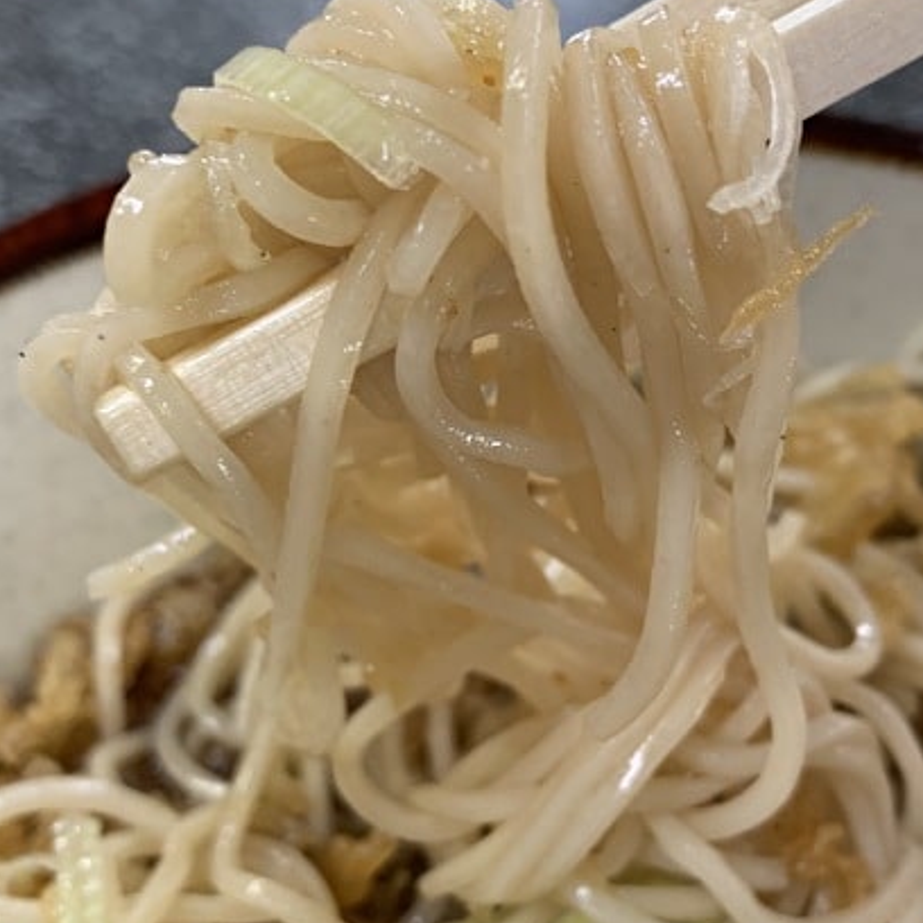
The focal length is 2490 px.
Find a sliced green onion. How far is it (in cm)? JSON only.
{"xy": [324, 109], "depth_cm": 17.2}
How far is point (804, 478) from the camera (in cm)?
23.2
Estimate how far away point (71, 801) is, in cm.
21.6
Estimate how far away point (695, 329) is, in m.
0.179
